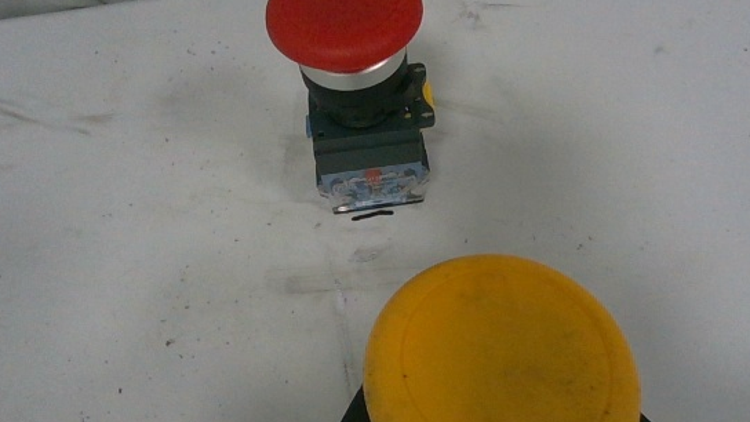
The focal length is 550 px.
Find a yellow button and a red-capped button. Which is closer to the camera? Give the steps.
Yellow button: at (502, 384), depth: about 7.0 cm
Red-capped button: at (343, 11), depth: about 13.1 cm
Comparison: 7.0 < 13.1
Closer: yellow button
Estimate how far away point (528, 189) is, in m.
0.19
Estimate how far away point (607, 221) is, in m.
0.18
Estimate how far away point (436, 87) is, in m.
0.21
